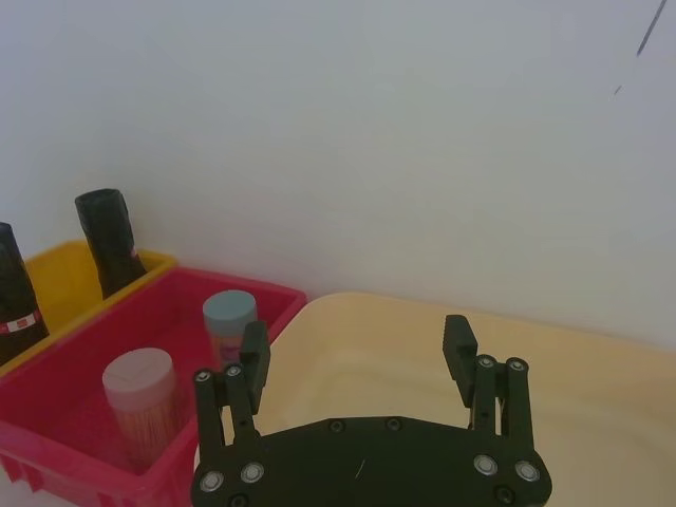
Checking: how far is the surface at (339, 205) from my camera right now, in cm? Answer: 41.7 centimetres
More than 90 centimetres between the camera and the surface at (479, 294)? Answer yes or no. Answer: no
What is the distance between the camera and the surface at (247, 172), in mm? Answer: 437 millimetres
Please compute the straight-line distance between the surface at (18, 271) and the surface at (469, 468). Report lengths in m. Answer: 0.426 metres
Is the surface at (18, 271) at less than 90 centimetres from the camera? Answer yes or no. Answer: yes
